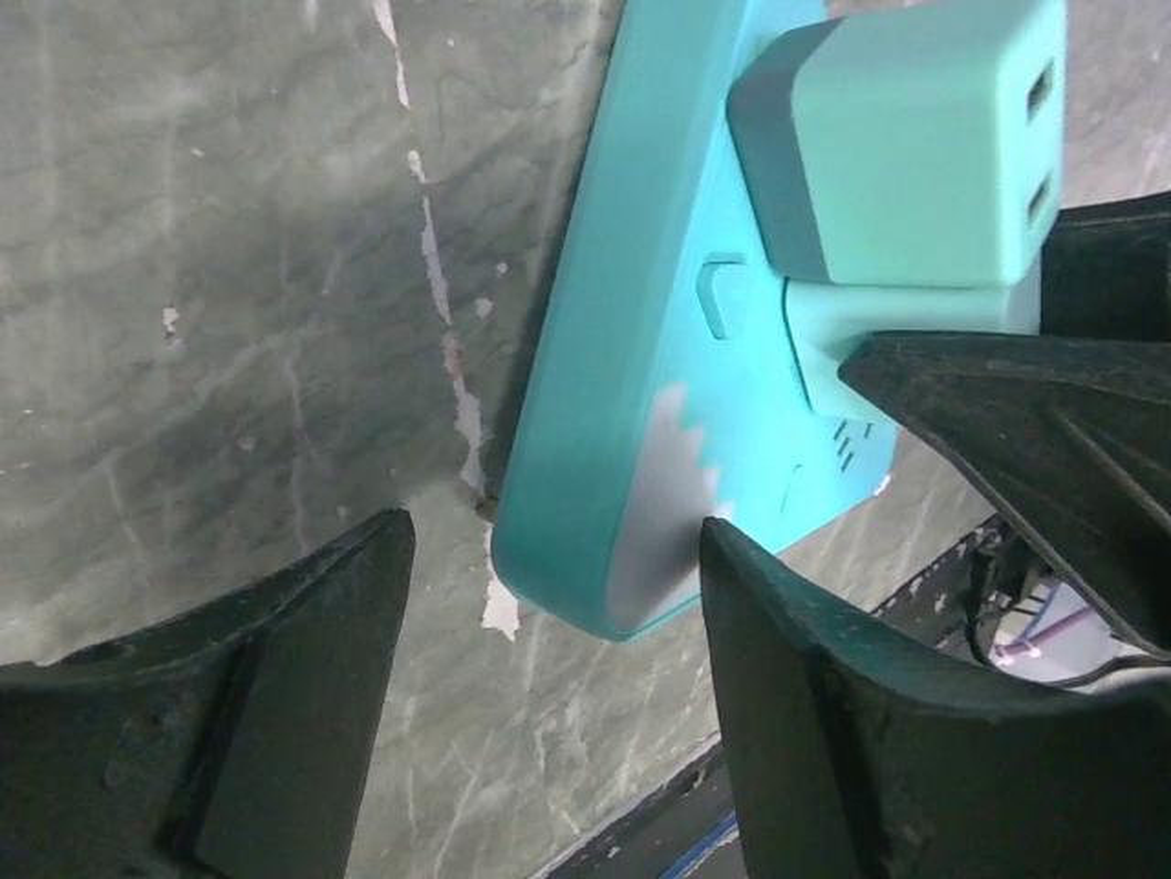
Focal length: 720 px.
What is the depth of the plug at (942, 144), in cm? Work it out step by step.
Physical span ≈ 5.3 cm
Edge pixels: (736, 144), (1062, 144)
Apparent span = 1062 − 736 = 326 px
Distance from the camera = focal length × physical span / apparent span = 720 × 5.3 / 326 = 11.7 cm
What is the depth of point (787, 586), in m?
0.106
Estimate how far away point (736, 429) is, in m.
0.150
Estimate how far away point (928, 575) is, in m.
0.353
